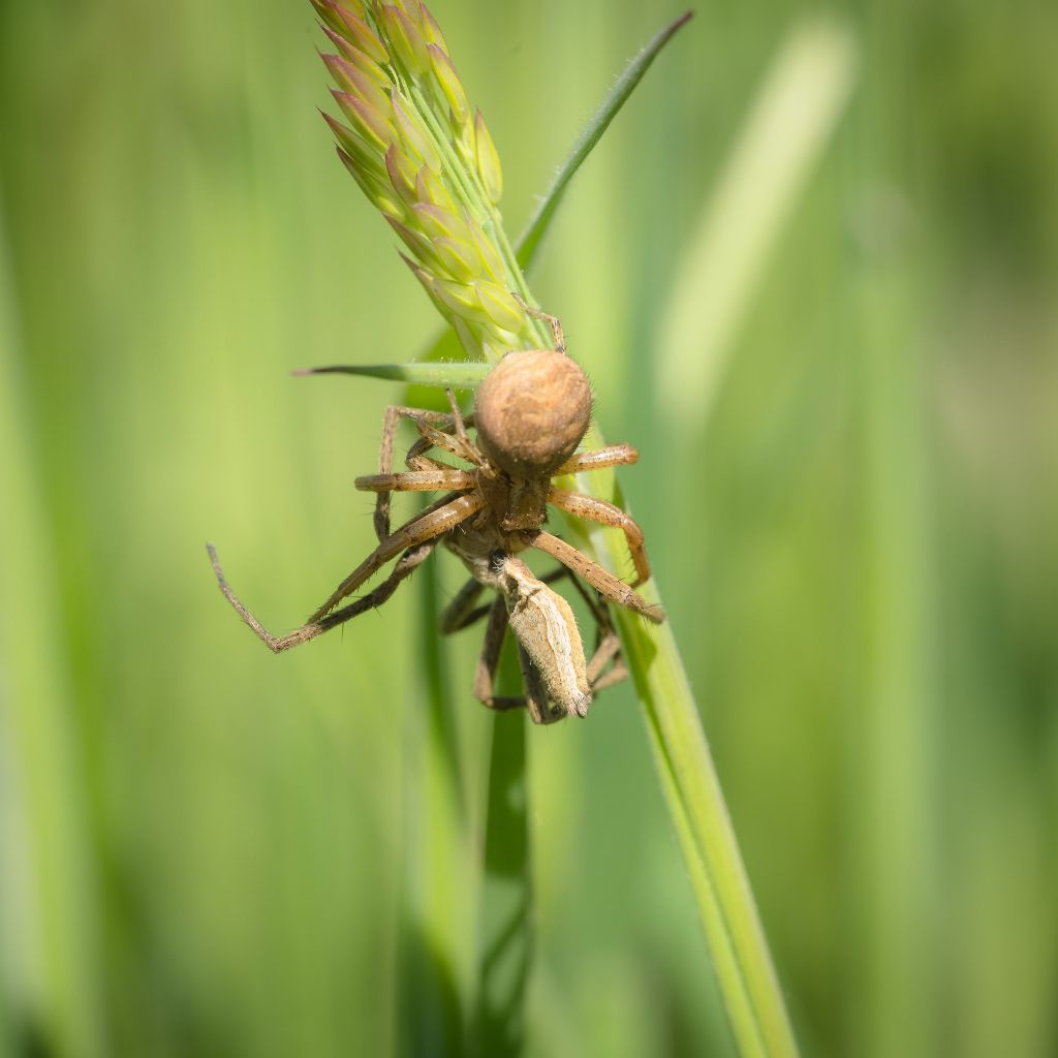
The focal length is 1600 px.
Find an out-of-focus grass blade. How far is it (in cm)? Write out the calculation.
Position in the image: (752, 212)
Endpoints: (666, 411), (832, 18)
Apparent size = √((832 − 666)² + (411 − 18)²) = 427 px
Physical size ≈ 3.4 cm
Distance from the camera = focal length × physical size / apparent size = 1600 × 3.4 / 427 = 12.7 cm
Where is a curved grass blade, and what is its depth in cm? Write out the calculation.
Position in the image: (581, 150)
Endpoints: (435, 356), (689, 10)
Apparent size = √((689 − 435)² + (356 − 10)²) = 429 px
Physical size ≈ 2.1 cm
Distance from the camera = focal length × physical size / apparent size = 1600 × 2.1 / 429 = 7.8 cm
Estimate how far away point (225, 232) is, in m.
0.132
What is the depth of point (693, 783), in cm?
8.5
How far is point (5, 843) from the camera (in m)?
0.111
